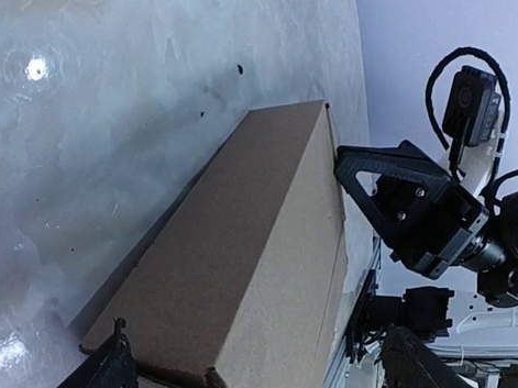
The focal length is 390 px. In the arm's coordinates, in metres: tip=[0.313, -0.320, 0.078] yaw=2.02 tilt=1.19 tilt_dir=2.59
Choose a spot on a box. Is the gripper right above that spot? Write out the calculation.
Box: pixel (227, 303)
Spot straight below the gripper: (203, 340)
Offset right in the picture ≈ 0.012 m
Offset up in the picture ≈ 0.009 m
Picture right, in the arm's axes = (cos(yaw), sin(yaw)) = (cos(2.02), sin(2.02)) = (-0.434, 0.901)
Picture up, in the arm's axes = (-sin(yaw), cos(yaw)) = (-0.901, -0.434)
Move = offset right × picture right + offset up × picture up = 0.012 × (-0.434, 0.901) + 0.009 × (-0.901, -0.434) = (-0.013, 0.007) m
New position = tip + move = (0.313, -0.320) + (-0.013, 0.007) = (0.300, -0.313) m
Distance to move = √((-0.013)² + 0.007²) = 0.015 m
Lined up (within 0.02 m)? 0.015 < 0.02, so yes
